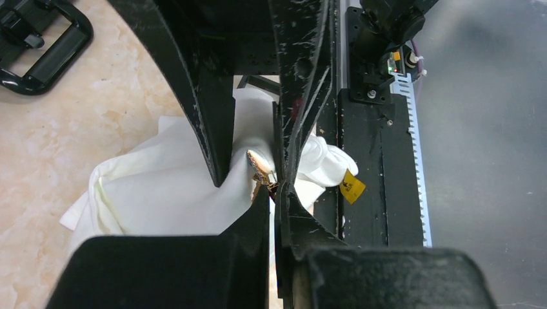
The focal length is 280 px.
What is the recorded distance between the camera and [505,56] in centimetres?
55.1

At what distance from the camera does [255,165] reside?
15.6 cm

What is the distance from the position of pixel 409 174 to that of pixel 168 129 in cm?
34.4

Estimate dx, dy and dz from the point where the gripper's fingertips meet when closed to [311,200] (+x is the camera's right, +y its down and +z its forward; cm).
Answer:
(4.3, 4.0, 21.1)

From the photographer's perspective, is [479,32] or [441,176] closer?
[441,176]

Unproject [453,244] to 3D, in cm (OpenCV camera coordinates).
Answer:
(24.6, 12.6, 38.6)

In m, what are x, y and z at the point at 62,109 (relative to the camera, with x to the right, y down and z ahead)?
(-0.276, -0.058, 0.353)

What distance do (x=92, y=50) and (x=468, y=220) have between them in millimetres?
594

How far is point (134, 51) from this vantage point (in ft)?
1.318

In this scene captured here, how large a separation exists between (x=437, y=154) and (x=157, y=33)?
0.440 meters

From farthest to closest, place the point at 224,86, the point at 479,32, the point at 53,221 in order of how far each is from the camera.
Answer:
the point at 479,32 → the point at 53,221 → the point at 224,86

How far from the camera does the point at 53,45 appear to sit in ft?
1.169

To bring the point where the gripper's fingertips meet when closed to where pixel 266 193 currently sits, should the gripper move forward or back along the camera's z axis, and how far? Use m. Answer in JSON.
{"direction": "back", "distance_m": 0.020}

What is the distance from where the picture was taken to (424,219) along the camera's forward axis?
1.272 feet

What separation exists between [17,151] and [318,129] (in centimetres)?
38.6

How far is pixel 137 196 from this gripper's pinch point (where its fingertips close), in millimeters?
189

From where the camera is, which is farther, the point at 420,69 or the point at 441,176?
the point at 420,69

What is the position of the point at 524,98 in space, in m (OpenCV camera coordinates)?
(0.462, -0.105, 0.517)

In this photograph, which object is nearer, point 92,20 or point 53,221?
point 53,221

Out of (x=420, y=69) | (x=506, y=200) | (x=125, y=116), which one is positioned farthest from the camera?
(x=420, y=69)

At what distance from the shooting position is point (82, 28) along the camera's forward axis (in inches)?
14.79

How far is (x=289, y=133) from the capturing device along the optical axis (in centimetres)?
14.1

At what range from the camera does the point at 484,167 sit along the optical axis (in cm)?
44.3

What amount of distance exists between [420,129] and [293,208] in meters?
0.409

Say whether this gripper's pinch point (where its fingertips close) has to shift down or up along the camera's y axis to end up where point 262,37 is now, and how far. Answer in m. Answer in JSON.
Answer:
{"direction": "up", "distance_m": 0.081}

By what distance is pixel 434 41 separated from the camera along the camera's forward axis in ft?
1.731

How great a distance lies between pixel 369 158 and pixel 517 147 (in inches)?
11.12
